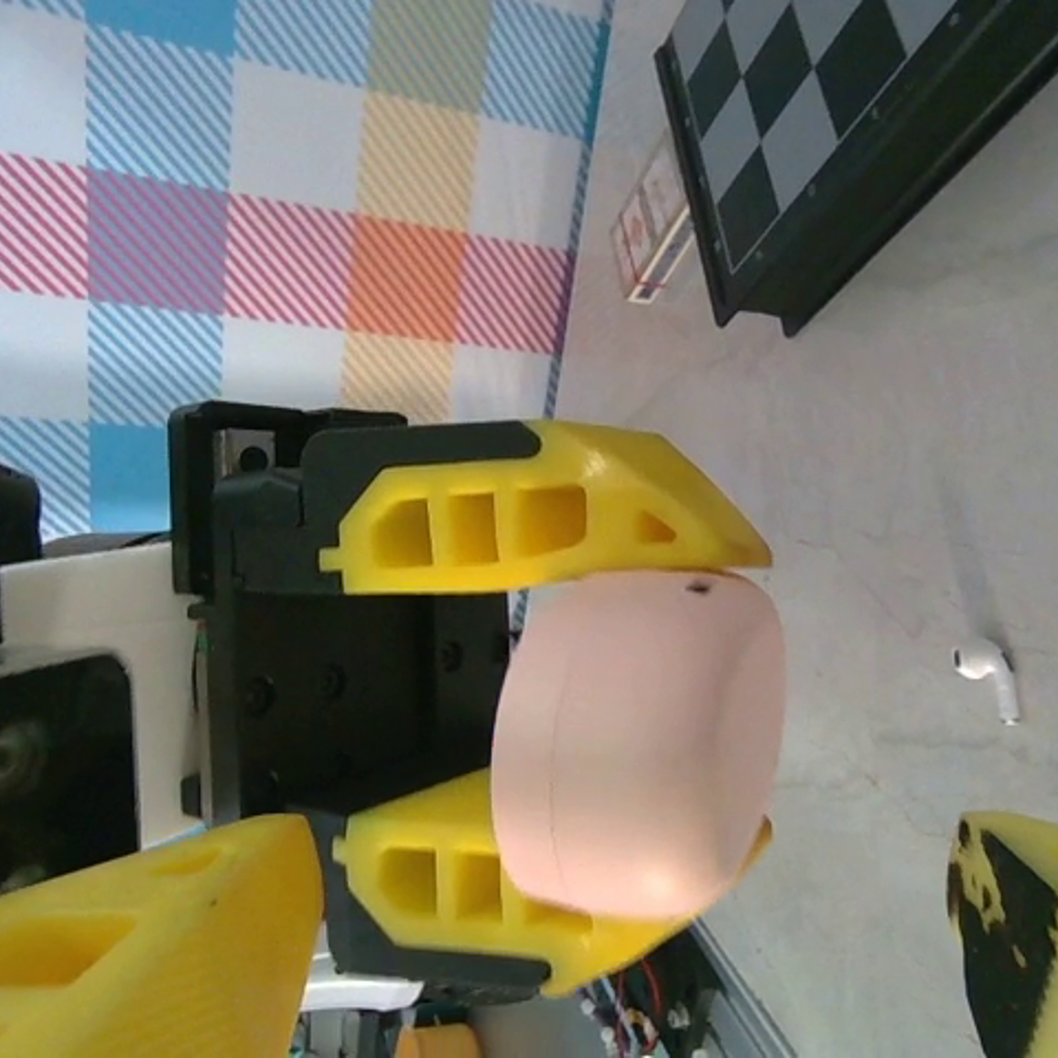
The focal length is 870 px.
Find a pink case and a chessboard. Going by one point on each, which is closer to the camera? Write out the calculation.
Pink case: at (640, 721), depth ~ 9.9 cm
Chessboard: at (821, 115), depth ~ 34.2 cm
Compare the depths: 9.9 < 34.2
Answer: pink case
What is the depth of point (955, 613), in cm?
32.8
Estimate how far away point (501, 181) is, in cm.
68.9
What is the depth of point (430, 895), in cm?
13.2
